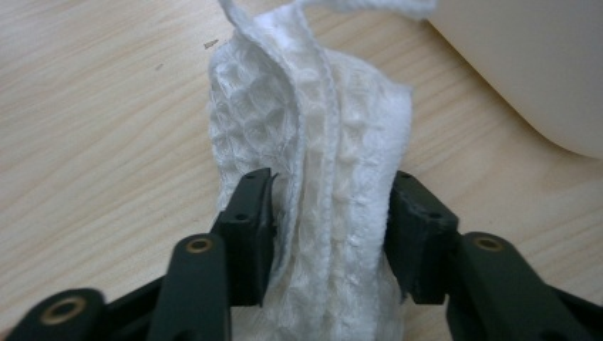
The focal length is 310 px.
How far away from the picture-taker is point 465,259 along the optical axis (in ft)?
0.21

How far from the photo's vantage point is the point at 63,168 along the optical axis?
160 mm

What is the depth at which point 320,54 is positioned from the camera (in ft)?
0.28

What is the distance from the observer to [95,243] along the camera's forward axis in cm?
14.1

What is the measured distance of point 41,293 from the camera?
13.5 cm

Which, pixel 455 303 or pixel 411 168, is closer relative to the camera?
pixel 455 303

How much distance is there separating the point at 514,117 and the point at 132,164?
0.599 ft

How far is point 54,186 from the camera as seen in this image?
0.513 ft

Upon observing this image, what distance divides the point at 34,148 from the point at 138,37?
0.09m

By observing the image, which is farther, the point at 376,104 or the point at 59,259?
the point at 59,259

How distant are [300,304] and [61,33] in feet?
0.77

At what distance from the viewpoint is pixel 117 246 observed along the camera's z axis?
5.48 inches

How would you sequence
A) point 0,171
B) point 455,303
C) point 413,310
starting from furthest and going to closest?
point 0,171
point 413,310
point 455,303

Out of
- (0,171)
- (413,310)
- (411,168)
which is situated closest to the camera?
(413,310)

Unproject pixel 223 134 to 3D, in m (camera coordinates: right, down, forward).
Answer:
(-0.029, -0.014, 0.116)

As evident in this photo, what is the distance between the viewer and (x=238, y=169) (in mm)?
117

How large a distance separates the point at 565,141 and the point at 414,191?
0.09m

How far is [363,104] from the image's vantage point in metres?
0.09

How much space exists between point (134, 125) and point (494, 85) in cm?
18.0

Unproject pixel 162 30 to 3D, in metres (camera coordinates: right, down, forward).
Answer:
(-0.086, -0.087, 0.190)

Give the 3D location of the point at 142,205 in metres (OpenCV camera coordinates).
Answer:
(-0.075, 0.016, 0.145)

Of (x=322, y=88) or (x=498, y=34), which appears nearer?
(x=322, y=88)

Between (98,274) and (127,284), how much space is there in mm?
15
